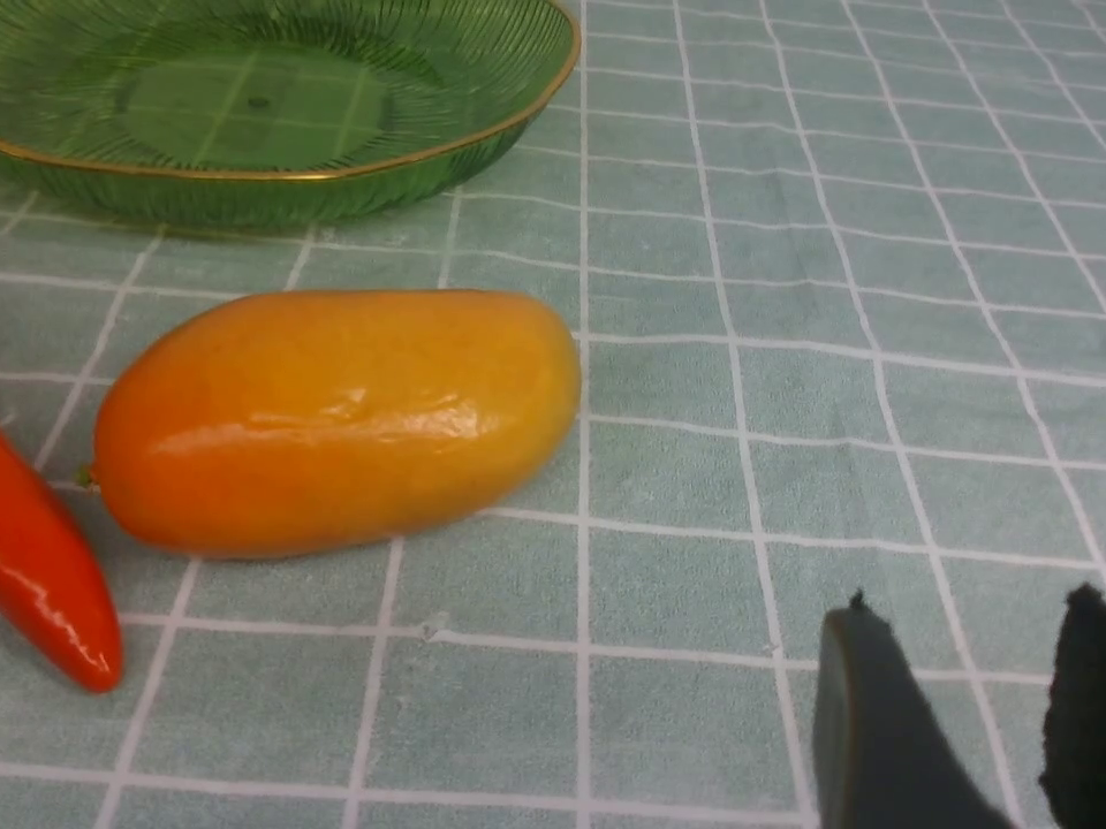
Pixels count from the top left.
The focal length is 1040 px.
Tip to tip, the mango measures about 11.2 centimetres.
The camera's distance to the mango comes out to 23.4 centimetres.
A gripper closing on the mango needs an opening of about 6.3 centimetres.
